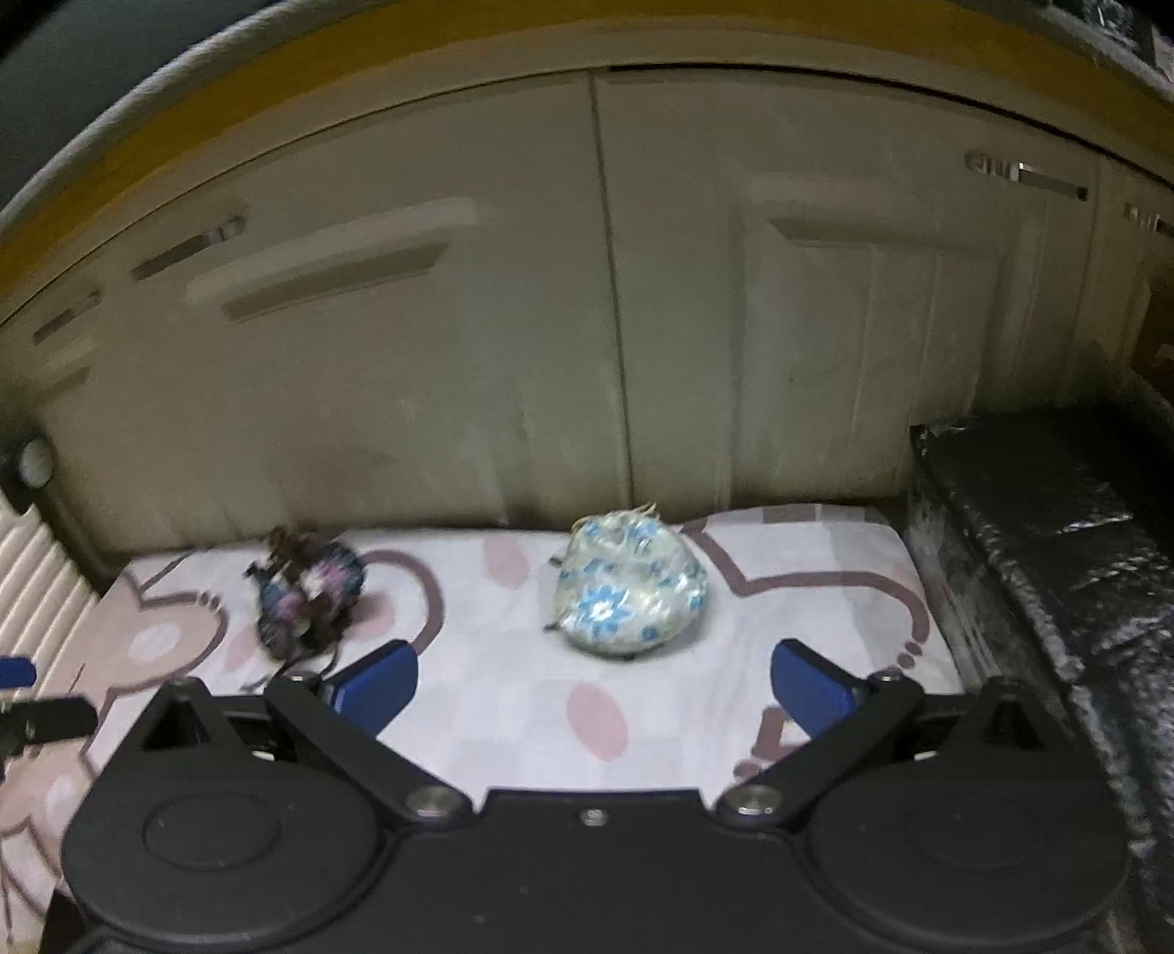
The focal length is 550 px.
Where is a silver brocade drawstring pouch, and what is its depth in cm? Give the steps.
Position in the image: (629, 588)
Edge pixels: (558, 581), (706, 581)
Apparent span = 706 - 558 = 148 px
True span ≈ 8.5 cm
Depth = focal length * true span / apparent span = 550 * 8.5 / 148 = 31.6 cm
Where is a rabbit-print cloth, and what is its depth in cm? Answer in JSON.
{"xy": [511, 707], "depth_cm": 27.4}
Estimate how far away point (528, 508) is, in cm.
38.2
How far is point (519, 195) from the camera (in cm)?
24.8
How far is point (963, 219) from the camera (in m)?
0.235
